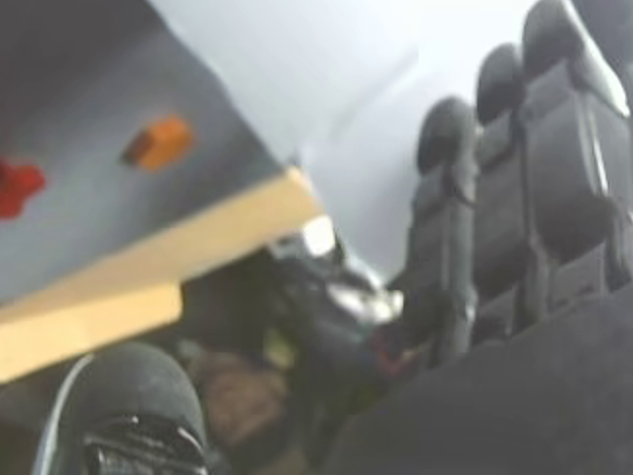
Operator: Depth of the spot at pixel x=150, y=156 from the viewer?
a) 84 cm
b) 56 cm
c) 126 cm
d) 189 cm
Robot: b)
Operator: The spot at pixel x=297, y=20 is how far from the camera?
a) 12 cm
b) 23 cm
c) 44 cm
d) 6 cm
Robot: b)
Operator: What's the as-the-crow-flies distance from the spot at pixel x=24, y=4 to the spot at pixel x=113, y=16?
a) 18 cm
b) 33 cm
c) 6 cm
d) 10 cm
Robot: c)
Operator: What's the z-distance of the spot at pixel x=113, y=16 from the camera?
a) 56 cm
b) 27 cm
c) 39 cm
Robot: c)
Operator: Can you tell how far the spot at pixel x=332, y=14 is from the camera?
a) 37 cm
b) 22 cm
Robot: b)
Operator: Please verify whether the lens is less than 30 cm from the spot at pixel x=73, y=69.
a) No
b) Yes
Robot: a)
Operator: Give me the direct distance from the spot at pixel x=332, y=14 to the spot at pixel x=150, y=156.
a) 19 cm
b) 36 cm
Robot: b)
